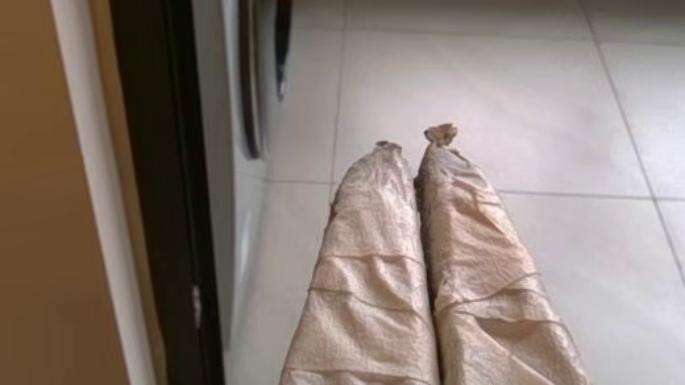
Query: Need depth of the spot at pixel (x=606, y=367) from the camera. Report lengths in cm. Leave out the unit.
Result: 132
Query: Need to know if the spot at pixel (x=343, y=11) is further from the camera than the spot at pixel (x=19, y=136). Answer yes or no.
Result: Yes.
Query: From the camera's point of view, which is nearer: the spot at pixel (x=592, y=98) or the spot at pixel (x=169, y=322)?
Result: spot at pixel (x=169, y=322)
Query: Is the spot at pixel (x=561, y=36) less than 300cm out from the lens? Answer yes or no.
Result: Yes.
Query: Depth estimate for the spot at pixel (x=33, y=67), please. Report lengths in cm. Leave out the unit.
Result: 54
